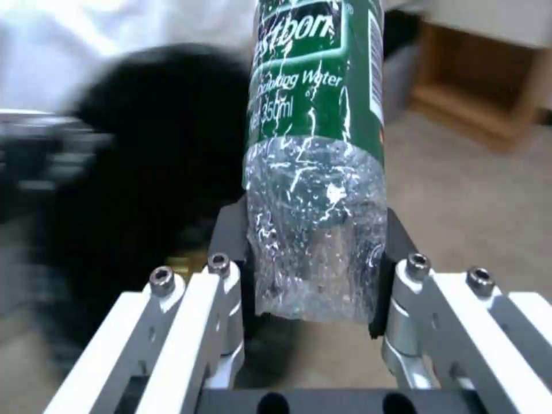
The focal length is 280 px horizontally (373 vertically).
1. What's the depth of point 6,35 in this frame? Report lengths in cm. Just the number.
41.2
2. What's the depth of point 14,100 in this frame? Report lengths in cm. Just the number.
44.4
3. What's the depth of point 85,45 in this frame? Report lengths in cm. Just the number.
46.6
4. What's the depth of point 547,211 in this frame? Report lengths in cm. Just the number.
80.0
